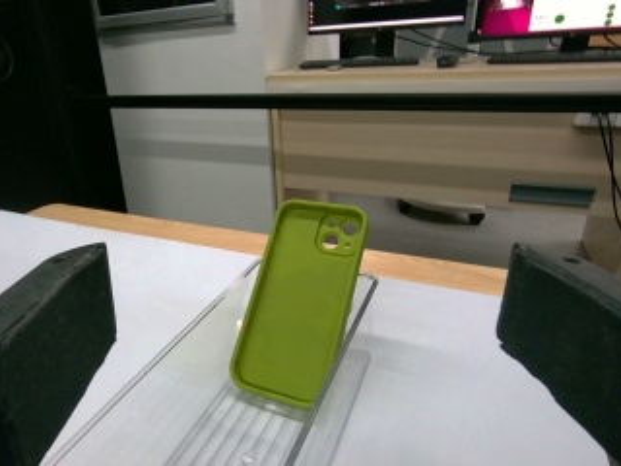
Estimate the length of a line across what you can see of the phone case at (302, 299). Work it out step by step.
Physical size ≈ 15.1 cm
Edges: (271, 396), (333, 204)
Apparent size = √((333 − 271)² + (396 − 204)²) = 202 px
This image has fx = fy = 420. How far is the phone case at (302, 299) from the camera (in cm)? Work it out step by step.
Depth = focal length × physical size / apparent size = 420 × 15.1 / 202 = 31.4 cm
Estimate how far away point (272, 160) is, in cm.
160.3
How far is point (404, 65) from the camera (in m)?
1.47
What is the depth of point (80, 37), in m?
1.44
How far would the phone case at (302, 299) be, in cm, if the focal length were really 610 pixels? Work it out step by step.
Depth = focal length × physical size / apparent size = 610 × 15.1 / 202 = 45.6 cm
